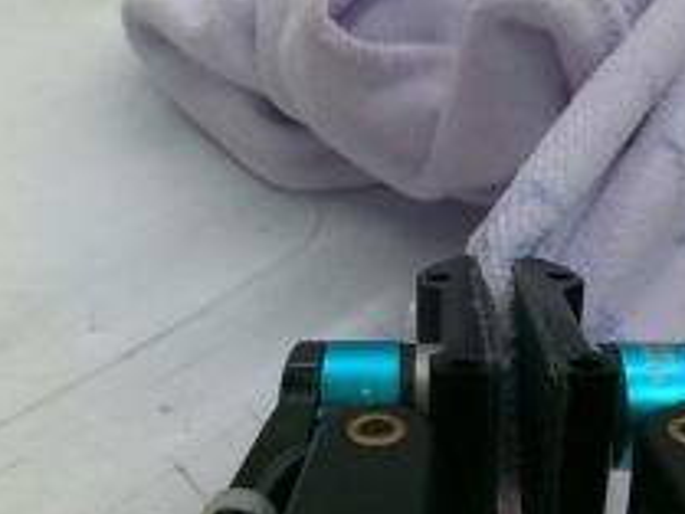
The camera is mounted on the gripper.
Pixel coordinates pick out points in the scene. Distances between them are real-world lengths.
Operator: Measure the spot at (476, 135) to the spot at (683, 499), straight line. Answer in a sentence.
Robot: The 3D distance between the spot at (476, 135) and the spot at (683, 499) comes to 12.1 cm.
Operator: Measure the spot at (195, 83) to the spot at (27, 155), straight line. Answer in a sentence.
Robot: The 3D distance between the spot at (195, 83) and the spot at (27, 155) comes to 5.3 cm.
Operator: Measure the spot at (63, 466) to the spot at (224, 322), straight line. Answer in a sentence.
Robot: The 3D distance between the spot at (63, 466) and the spot at (224, 322) comes to 4.9 cm.
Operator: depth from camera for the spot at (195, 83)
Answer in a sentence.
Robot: From where the picture was taken, the spot at (195, 83) is about 22.6 cm away.
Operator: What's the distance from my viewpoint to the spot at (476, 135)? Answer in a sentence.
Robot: The distance between the lens and the spot at (476, 135) is 16.9 cm.
